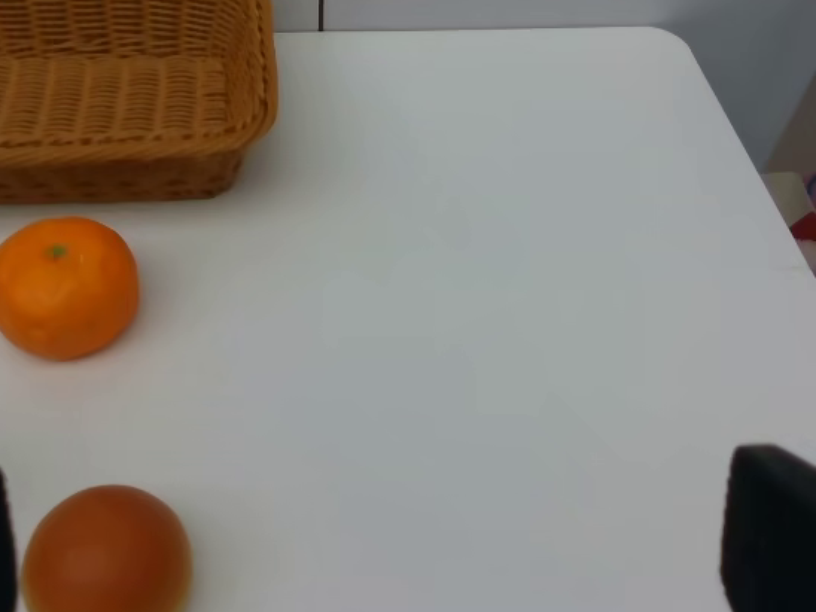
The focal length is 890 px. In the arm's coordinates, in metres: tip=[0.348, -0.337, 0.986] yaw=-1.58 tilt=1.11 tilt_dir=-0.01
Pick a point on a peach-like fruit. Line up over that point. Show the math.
Peach-like fruit: pixel (104, 557)
Where the gripper would land: below the image
Error right in the image ≈ -0.090 m
Error up in the image ≈ 0.082 m
Image right, in the arm's axes = (cos(yaw), sin(yaw)) = (cos(-1.58), sin(-1.58)) = (-0.009, -1.000)
Image up, in the arm's axes = (-sin(yaw), cos(yaw)) = (1.000, -0.009)
Move = error right · image right + error up · image up = -0.090 · (-0.009, -1.000) + 0.082 · (1.000, -0.009) = (0.083, 0.089) m
New position = tip + move = (0.348, -0.337) + (0.083, 0.089) = (0.431, -0.248) m
Distance to move = √(0.083² + 0.089²) = 0.122 m
Already lined up (within 0.02 m)? 0.122 ≥ 0.02, so no
